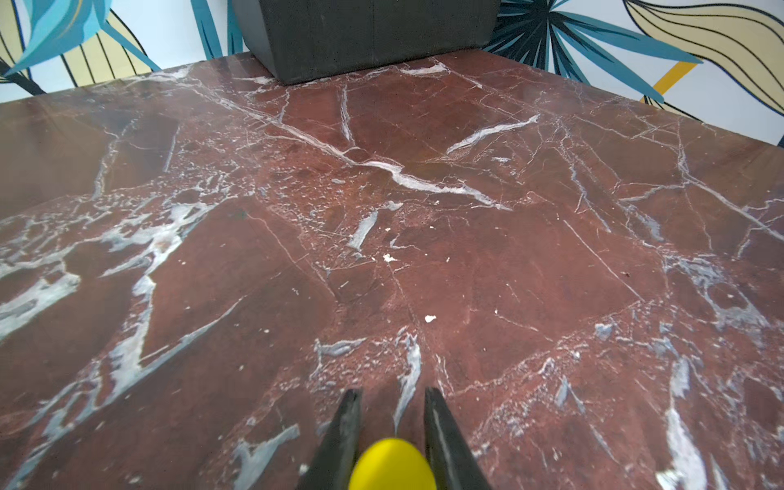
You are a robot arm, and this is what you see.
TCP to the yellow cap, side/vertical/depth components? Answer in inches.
right 0.0 inches, down 0.1 inches, back 0.7 inches

